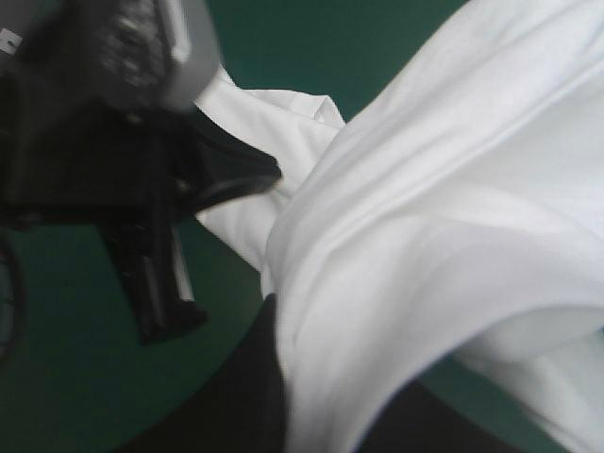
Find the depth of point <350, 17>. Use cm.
37.8 centimeters.
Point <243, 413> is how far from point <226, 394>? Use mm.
7 millimeters.
